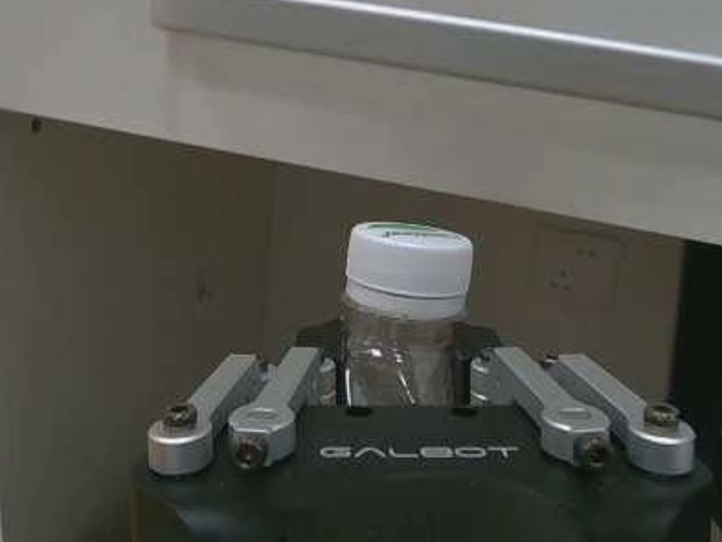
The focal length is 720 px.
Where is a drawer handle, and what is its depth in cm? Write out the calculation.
Pixel: (478, 50)
Edge pixels: (477, 79), (485, 20)
Size in pixels = √((485 - 477)² + (79 - 20)²) = 60 px
Real size ≈ 2.0 cm
Distance = focal length · real size / size in pixels = 720 · 2.0 / 60 = 24.0 cm
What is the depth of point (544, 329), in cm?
77.5
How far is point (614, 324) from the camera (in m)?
0.763
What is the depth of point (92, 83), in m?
0.291
